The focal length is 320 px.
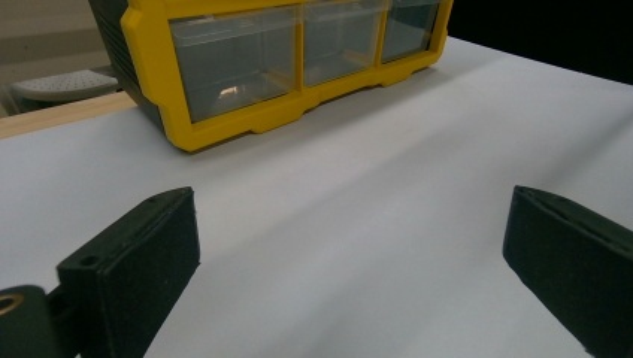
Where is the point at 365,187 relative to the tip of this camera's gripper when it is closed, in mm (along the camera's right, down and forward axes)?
(29, 0, 143)

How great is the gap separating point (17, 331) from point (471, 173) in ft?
0.95

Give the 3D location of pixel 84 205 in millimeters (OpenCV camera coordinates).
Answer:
(-164, 19, 228)

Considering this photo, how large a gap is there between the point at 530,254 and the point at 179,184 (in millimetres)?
233

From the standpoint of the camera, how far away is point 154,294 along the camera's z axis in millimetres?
72

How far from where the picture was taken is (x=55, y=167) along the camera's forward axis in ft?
0.85

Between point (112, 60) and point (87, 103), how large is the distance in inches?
2.92

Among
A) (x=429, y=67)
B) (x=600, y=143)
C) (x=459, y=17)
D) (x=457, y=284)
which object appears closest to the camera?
(x=457, y=284)

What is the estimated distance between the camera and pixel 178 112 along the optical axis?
24.4 centimetres

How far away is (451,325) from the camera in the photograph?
6.66 inches

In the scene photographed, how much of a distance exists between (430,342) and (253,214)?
134 millimetres

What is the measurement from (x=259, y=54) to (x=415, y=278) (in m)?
0.22

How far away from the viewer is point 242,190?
9.73 inches

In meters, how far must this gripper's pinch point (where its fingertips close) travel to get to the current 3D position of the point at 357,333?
0.09

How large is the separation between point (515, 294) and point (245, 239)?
0.17 metres

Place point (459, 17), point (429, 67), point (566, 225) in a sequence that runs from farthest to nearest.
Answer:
1. point (459, 17)
2. point (429, 67)
3. point (566, 225)

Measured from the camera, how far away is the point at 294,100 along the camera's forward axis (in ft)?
1.05

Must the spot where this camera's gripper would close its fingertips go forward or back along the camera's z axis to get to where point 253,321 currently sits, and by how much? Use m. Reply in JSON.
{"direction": "forward", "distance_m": 0.054}

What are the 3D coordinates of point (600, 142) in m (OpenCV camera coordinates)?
(0.289, -0.036, 0.324)

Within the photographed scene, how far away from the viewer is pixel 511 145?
31.4 centimetres

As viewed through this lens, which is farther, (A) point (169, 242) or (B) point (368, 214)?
(B) point (368, 214)

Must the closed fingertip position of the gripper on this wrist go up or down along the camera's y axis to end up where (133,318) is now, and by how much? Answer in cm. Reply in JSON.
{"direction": "down", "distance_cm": 2.2}

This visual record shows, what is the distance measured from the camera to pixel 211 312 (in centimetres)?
17.0

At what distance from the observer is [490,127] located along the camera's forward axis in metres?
0.34

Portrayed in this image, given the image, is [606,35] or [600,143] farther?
[606,35]

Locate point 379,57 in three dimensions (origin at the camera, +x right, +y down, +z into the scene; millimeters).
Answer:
(78, -145, 386)

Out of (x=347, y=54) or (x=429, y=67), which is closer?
(x=347, y=54)
